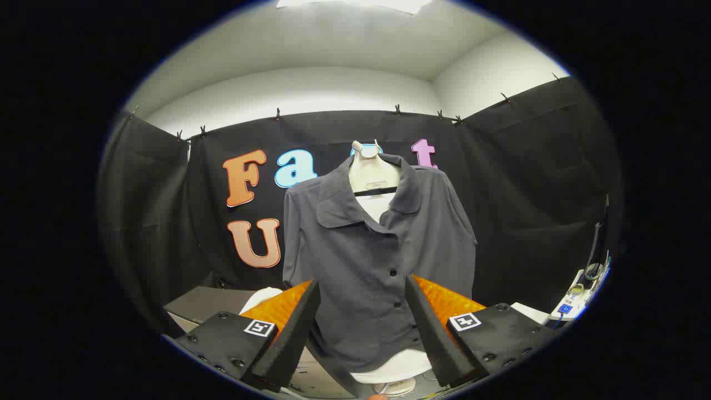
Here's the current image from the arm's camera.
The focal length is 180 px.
<question>How far apart, point to point, are the grey shirt near (377, 261) and the white mannequin torso near (373, 172)? Roughly is fine. Don't use digits.</question>
<answer>Twenty-two centimetres.</answer>
<question>Which of these two is further from the camera: the white mannequin torso near (373, 172), point (305, 176)?</question>
<answer>Point (305, 176).</answer>
<question>Not the pixel distance, the real one: how far is point (383, 236) from point (305, 176)? Roughly is fine. Don't use digits.</question>
<answer>Seventy-nine centimetres.</answer>
